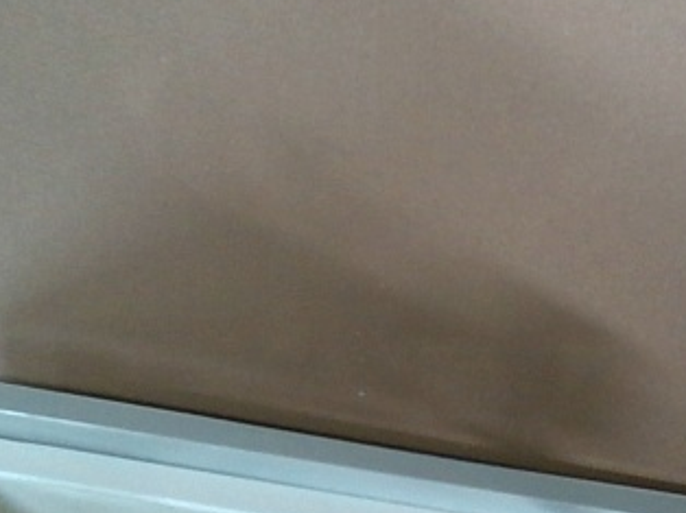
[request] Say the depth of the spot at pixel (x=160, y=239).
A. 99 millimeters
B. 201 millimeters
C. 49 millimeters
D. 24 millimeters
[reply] B. 201 millimeters
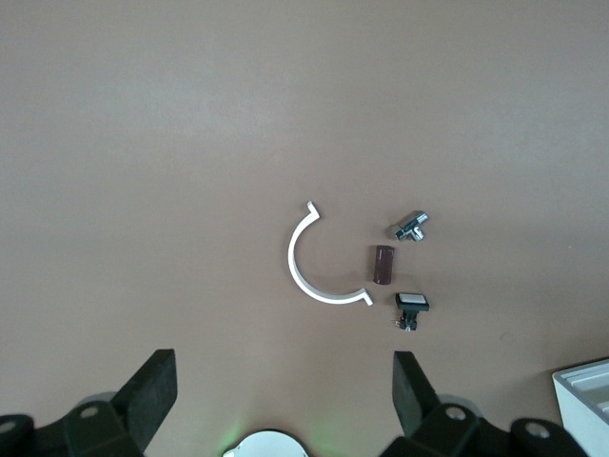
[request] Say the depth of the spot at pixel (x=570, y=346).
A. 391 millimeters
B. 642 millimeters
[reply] B. 642 millimeters
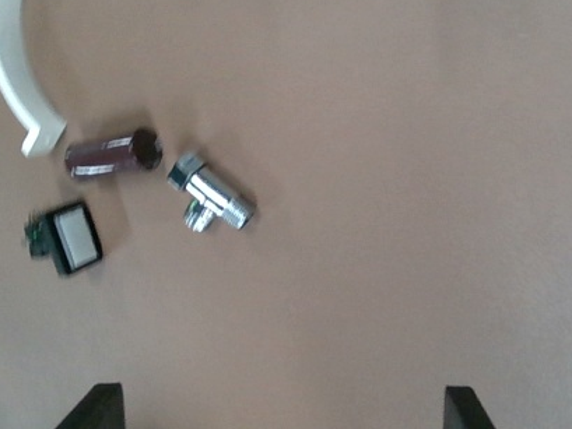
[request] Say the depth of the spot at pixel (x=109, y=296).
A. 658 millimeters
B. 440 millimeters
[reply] B. 440 millimeters
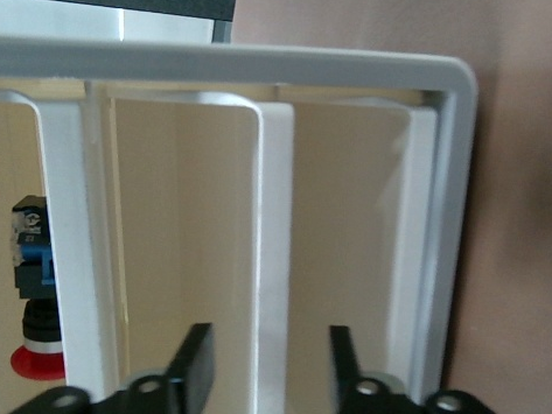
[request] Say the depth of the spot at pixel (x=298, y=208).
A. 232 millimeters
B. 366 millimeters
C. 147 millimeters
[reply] A. 232 millimeters
